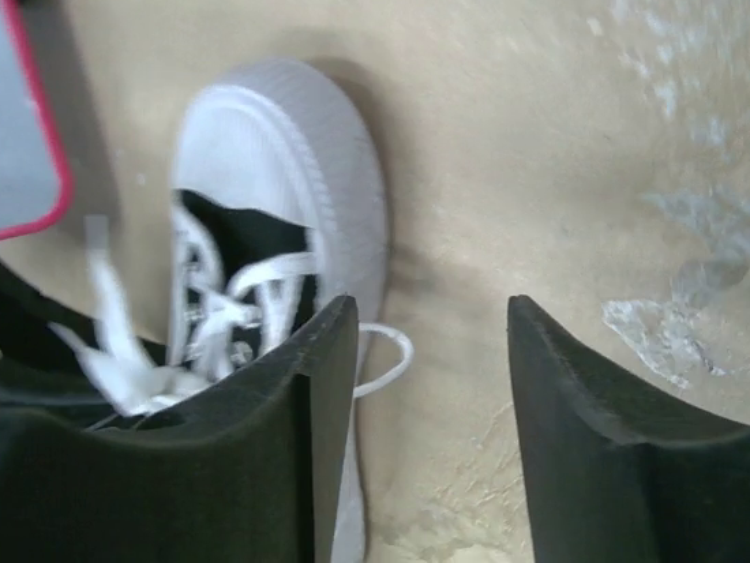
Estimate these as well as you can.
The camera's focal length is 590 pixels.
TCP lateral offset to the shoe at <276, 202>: Left: 5.1 cm.
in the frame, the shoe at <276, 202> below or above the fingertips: Above.
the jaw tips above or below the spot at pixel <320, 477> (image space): Above.
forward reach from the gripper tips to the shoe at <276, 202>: 5.1 cm.
